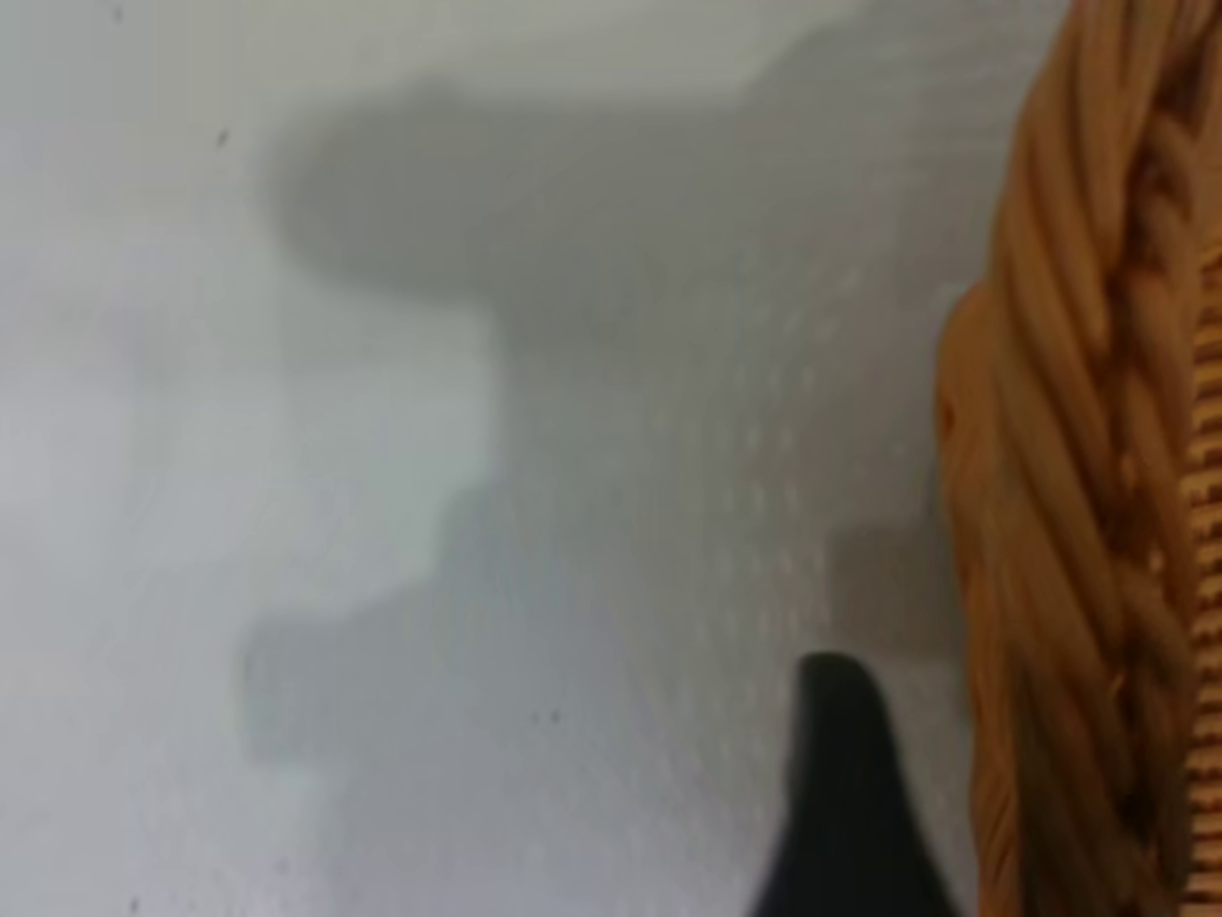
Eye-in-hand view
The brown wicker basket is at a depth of 97 millimetres.
